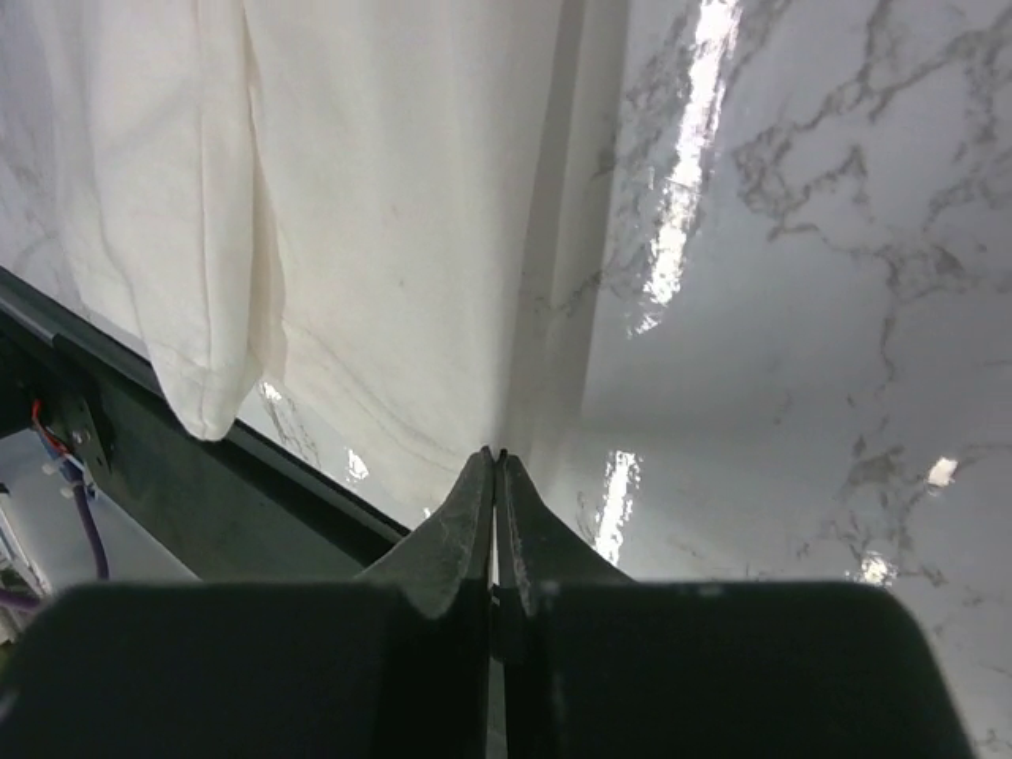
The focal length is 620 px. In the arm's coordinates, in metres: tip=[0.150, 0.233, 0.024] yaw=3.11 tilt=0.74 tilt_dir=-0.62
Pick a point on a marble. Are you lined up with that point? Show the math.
Marble: at (764, 340)
Going straight down, the gripper lands at: (530, 439)
Gap right in the picture ≈ 0.052 m
Gap up in the picture ≈ 0.041 m
Picture right, in the arm's axes = (cos(yaw), sin(yaw)) = (cos(3.11), sin(3.11)) = (-1.000, 0.032)
Picture up, in the arm's axes = (-sin(yaw), cos(yaw)) = (-0.032, -1.000)
Move = gap right * picture right + gap up * picture up = 0.052 * (-1.000, 0.032) + 0.041 * (-0.032, -1.000) = (-0.053, -0.039) m
Goal = tip + move = (0.150, 0.233) + (-0.053, -0.039) = (0.097, 0.194) m
Distance to move = sqrt((-0.053)^2 + (-0.039)^2) = 0.066 m
Lined up (within 0.02 m)? 0.066 >= 0.02, so no
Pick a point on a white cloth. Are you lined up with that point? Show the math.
White cloth: at (296, 181)
Going straight down, the gripper lands at: (530, 439)
Gap right in the picture ≈ -0.072 m
Gap up in the picture ≈ 0.058 m
Picture right, in the arm's axes = (cos(yaw), sin(yaw)) = (cos(3.11), sin(3.11)) = (-1.000, 0.032)
Picture up, in the arm's axes = (-sin(yaw), cos(yaw)) = (-0.032, -1.000)
Move = gap right * picture right + gap up * picture up = -0.072 * (-1.000, 0.032) + 0.058 * (-0.032, -1.000) = (0.070, -0.060) m
Goal = tip + move = (0.150, 0.233) + (0.070, -0.060) = (0.220, 0.173) m
Distance to move = sqrt(0.070^2 + (-0.060)^2) = 0.092 m
Lined up (within 0.02 m)? 0.092 >= 0.02, so no
